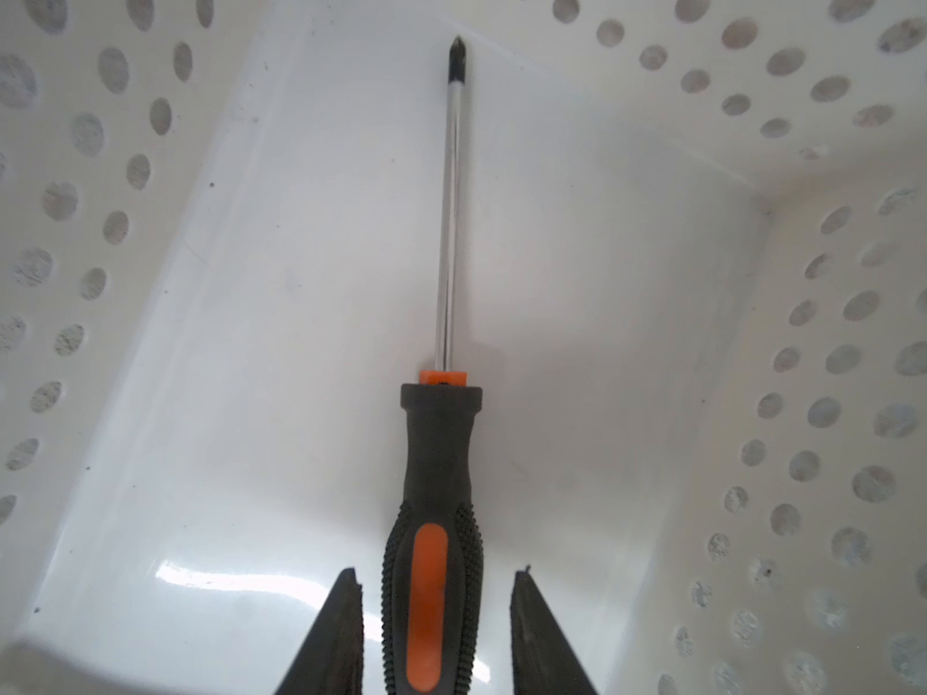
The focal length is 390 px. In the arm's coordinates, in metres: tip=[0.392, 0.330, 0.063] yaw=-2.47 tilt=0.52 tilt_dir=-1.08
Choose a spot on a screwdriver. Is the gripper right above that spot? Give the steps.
Screwdriver: at (437, 458)
Where the gripper would land: (473, 555)
Offset right in the picture ≈ -0.010 m
Offset up in the picture ≈ 0.024 m
Picture right, in the arm's axes = (cos(yaw), sin(yaw)) = (cos(-2.47), sin(-2.47)) = (-0.783, -0.622)
Picture up, in the arm's axes = (-sin(yaw), cos(yaw)) = (0.622, -0.783)
Move = offset right × picture right + offset up × picture up = -0.010 × (-0.783, -0.622) + 0.024 × (0.622, -0.783) = (0.023, -0.013) m
Goal = tip + move = (0.392, 0.330) + (0.023, -0.013) = (0.415, 0.317) m
Length of the move = √(0.023² + (-0.013)²) = 0.026 m
Lined up (within 0.02 m)? 0.026 ≥ 0.02, so no
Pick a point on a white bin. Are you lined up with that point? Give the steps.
White bin: at (66, 198)
Where the gripper would land: (473, 555)
Offset right in the picture ≈ -0.097 m
Offset up in the picture ≈ 0.084 m
Picture right, in the arm's axes = (cos(yaw), sin(yaw)) = (cos(-2.47), sin(-2.47)) = (-0.783, -0.622)
Picture up, in the arm's axes = (-sin(yaw), cos(yaw)) = (0.622, -0.783)
Move = offset right × picture right + offset up × picture up = -0.097 × (-0.783, -0.622) + 0.084 × (0.622, -0.783) = (0.128, -0.005) m
Goal = tip + move = (0.392, 0.330) + (0.128, -0.005) = (0.520, 0.325) m
Length of the move = √(0.128² + (-0.005)²) = 0.128 m
Lined up (within 0.02 m)? 0.128 ≥ 0.02, so no
